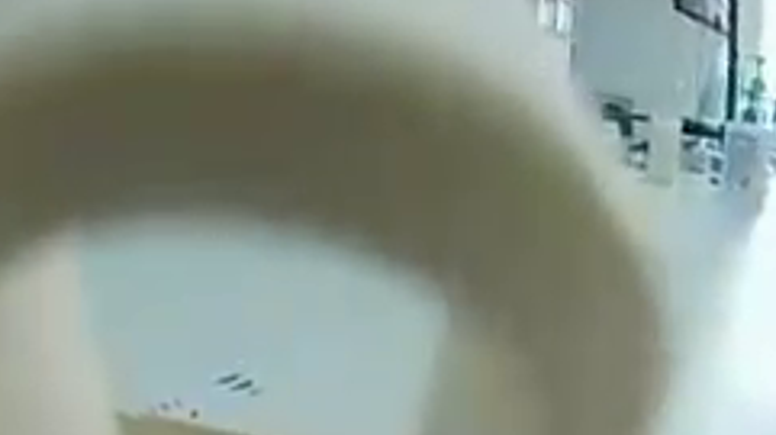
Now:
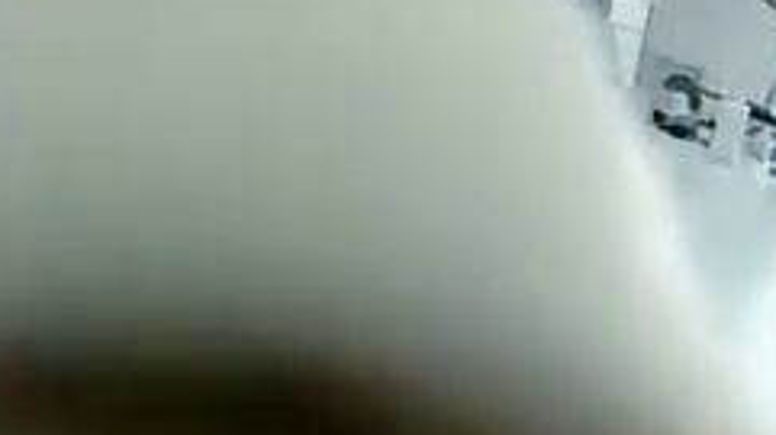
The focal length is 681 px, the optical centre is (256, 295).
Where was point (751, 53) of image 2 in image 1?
[675, 68]
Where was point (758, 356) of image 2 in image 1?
[728, 368]
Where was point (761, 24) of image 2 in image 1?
[681, 37]
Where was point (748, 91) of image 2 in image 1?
[678, 107]
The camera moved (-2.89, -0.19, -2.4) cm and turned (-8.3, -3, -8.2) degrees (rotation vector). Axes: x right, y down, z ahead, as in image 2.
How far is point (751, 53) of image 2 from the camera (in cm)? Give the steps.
Match in image 1: (675, 68)
Lens distortion: too large to triangulate
Depth by eye ~ 381.3 cm
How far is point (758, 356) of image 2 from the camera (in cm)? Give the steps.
Match in image 1: (728, 368)
Lens distortion: too large to triangulate
Depth by eye ~ 36.0 cm
